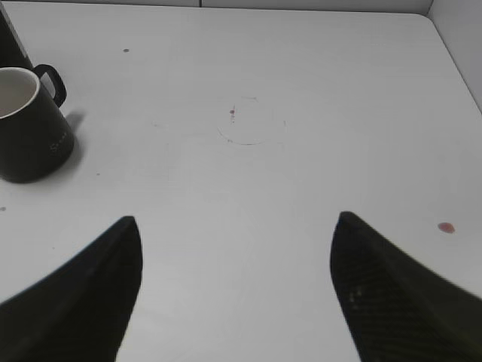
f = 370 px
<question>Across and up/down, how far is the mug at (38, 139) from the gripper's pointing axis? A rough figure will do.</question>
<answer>19cm left, then 5cm down</answer>
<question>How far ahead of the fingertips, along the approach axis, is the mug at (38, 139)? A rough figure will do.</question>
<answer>Roughly 25cm</answer>
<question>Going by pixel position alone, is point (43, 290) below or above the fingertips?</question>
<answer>Below</answer>
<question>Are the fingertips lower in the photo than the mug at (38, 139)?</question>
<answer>Yes</answer>
